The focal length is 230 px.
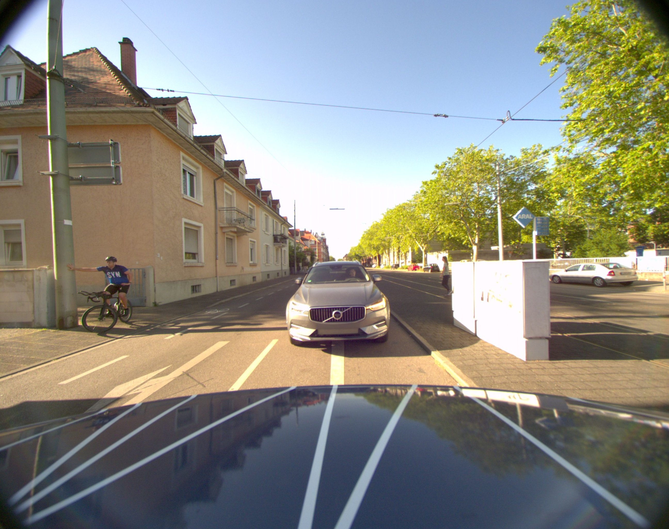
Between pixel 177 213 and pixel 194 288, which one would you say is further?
pixel 194 288

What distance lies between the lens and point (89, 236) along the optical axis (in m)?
9.20

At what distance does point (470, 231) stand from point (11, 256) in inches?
1543

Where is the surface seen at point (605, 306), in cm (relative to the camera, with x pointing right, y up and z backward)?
(882, -128, -768)

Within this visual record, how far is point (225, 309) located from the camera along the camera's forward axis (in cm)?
979

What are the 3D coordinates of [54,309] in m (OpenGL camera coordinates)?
(-6.90, -1.04, -5.75)

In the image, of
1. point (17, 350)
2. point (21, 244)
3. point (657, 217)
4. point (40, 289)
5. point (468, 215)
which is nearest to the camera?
point (17, 350)

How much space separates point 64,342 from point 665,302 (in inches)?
730

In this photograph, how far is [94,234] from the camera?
9228mm

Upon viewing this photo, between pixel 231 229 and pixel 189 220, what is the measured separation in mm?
3247

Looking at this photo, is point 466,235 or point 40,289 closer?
point 40,289

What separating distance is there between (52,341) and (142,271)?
162 inches

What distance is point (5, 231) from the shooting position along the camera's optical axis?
9.41 m

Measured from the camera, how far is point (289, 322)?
4.02m

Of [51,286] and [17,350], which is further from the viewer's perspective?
[51,286]

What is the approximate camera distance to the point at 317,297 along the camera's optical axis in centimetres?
446

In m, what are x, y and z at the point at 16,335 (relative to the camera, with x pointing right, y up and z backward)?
(-7.81, -1.68, -5.75)

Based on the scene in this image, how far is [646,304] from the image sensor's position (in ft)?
25.7

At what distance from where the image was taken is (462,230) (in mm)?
34391

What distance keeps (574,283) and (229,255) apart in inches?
947

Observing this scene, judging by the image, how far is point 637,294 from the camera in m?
11.2

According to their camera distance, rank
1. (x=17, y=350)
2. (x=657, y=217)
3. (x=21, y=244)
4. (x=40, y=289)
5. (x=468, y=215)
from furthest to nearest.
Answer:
(x=657, y=217) > (x=468, y=215) > (x=21, y=244) > (x=40, y=289) > (x=17, y=350)

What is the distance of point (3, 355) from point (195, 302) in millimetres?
6351
